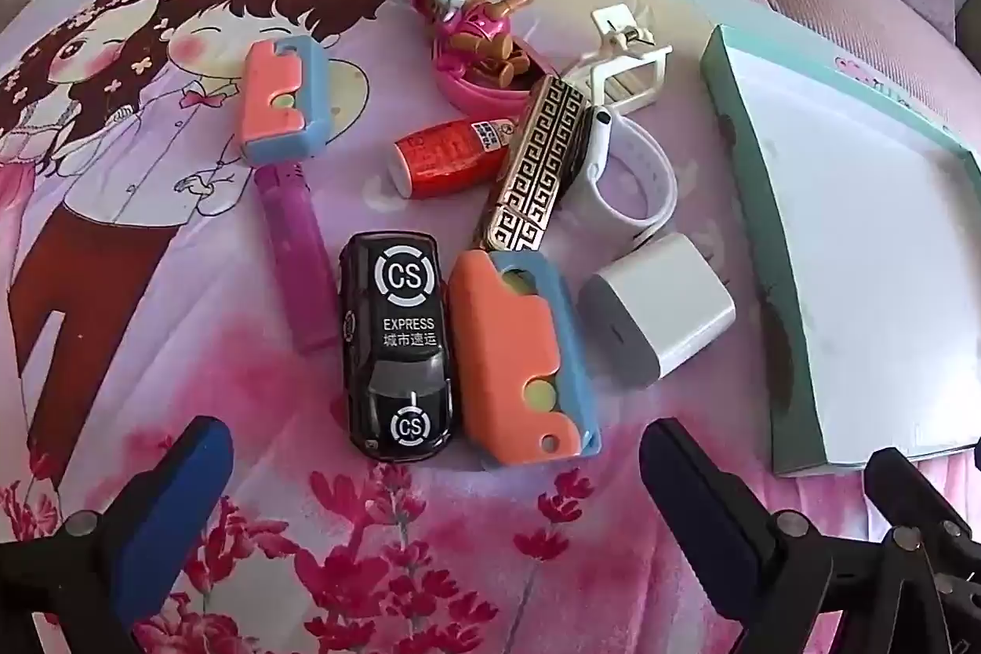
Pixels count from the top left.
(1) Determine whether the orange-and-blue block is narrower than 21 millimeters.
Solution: no
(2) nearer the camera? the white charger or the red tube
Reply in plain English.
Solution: Pretty sure it's the white charger.
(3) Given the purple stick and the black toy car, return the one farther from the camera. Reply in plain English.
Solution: Looks like the purple stick.
